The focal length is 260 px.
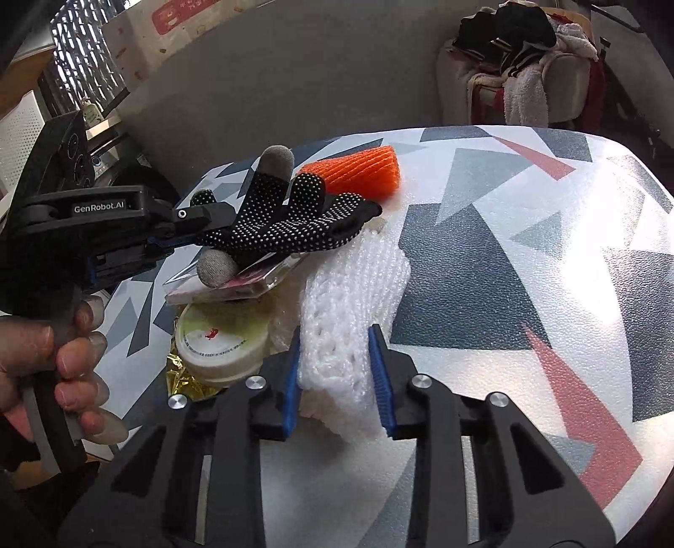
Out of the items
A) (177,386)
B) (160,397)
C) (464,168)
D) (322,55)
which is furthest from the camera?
(322,55)

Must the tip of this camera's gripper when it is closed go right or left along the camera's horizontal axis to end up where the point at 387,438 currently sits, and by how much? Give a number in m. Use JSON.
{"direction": "right", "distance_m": 0.026}

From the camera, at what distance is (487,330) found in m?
0.135

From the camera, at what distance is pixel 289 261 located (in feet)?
0.454

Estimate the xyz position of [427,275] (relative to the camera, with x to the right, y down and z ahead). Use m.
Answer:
(0.064, 0.004, 0.177)

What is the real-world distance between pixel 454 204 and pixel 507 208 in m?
0.051

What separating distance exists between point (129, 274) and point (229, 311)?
0.322ft

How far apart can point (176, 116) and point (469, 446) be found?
131.7 cm

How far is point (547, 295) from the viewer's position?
0.129 m

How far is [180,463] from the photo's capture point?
0.043 meters

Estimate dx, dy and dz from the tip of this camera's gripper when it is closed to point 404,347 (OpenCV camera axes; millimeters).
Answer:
(40, 11, 20)

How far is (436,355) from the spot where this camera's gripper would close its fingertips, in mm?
59

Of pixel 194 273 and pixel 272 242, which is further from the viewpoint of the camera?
pixel 194 273

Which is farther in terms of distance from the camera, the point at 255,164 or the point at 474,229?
the point at 255,164

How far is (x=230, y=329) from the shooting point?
0.147 meters

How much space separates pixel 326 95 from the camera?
89.7 centimetres

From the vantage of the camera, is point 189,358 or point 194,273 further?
point 194,273

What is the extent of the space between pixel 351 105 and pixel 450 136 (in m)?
0.813

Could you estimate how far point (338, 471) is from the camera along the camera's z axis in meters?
0.111

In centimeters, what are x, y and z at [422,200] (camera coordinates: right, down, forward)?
(8.3, -6.8, 23.5)

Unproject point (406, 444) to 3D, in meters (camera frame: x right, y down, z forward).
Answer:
(0.036, 0.091, 0.110)

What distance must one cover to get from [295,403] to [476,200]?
0.729ft

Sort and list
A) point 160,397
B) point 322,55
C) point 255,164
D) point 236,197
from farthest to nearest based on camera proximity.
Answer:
point 322,55 > point 255,164 > point 236,197 > point 160,397

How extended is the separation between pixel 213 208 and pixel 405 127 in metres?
1.124

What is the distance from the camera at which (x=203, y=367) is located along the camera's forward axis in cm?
13.1

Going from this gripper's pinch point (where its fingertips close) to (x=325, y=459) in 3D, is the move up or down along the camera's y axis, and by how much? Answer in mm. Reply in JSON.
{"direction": "down", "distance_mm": 70}

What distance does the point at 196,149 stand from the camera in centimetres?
98.1
